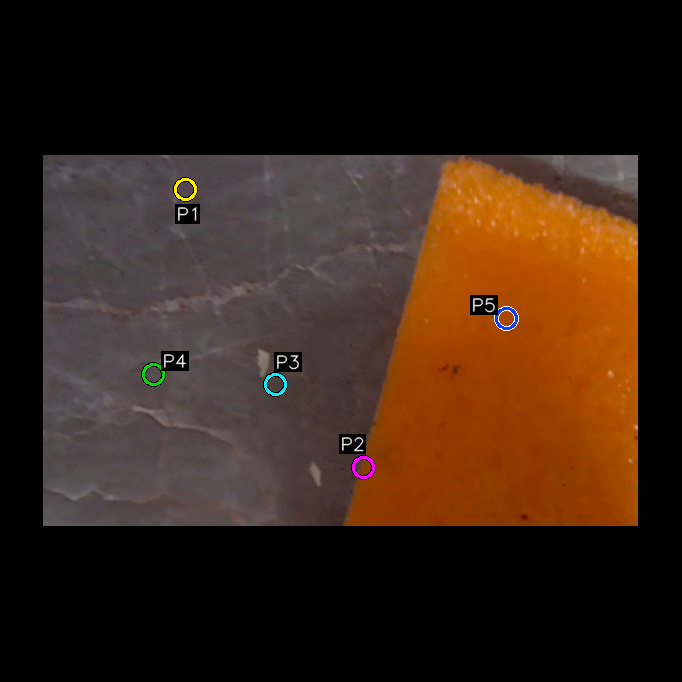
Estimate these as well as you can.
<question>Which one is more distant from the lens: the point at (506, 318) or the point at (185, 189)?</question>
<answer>point at (185, 189)</answer>
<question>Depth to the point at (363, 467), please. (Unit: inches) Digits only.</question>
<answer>4</answer>
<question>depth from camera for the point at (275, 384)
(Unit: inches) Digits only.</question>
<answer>5</answer>
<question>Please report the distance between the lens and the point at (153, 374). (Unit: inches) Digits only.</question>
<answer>5</answer>
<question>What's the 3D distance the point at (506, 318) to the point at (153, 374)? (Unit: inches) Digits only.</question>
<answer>3</answer>
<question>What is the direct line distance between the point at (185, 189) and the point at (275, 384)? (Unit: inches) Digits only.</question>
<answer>2</answer>
